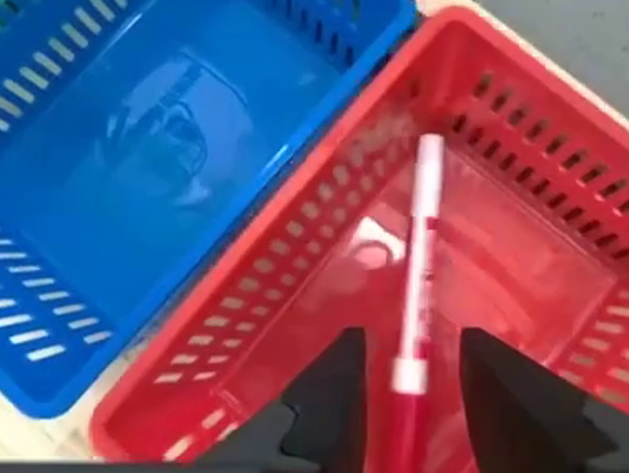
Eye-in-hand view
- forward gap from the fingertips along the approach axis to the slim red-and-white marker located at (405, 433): 51 millimeters
